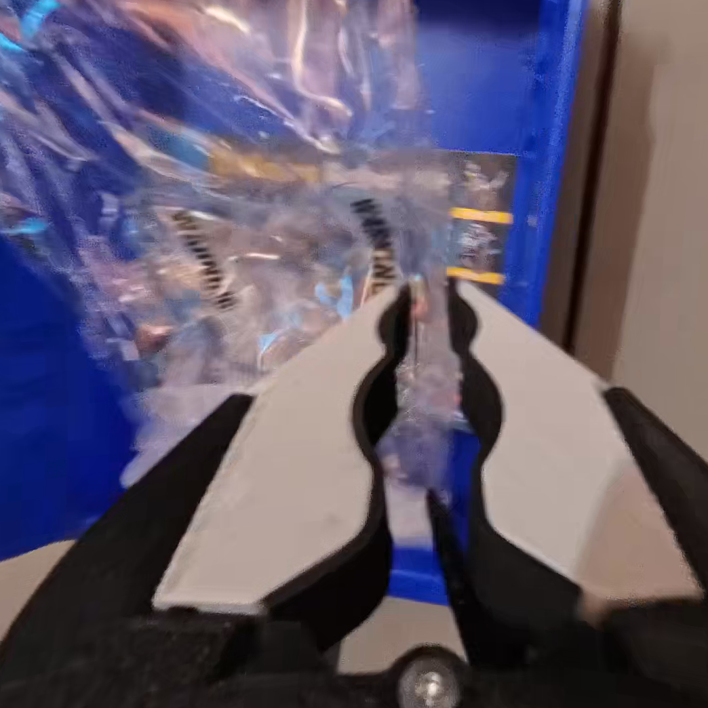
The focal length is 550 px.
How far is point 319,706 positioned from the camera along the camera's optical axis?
52mm

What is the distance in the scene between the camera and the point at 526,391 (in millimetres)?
91

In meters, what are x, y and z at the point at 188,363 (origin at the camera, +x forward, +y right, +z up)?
(0.214, -0.058, -0.003)

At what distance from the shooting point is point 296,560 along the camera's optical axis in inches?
2.75

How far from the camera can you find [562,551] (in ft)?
0.215

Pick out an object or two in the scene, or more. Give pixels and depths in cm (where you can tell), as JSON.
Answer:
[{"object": "blue bin", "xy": [560, 43], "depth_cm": 14.2}, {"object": "crumpled clear plastic bag", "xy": [180, 113]}]

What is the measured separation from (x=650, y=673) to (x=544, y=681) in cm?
1.3

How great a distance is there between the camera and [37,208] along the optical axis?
20.0 centimetres

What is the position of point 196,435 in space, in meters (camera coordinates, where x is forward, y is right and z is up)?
(0.091, -0.023, -0.012)

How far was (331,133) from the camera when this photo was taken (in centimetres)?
16.3

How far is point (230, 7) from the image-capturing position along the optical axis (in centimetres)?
16.6

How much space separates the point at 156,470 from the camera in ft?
0.283
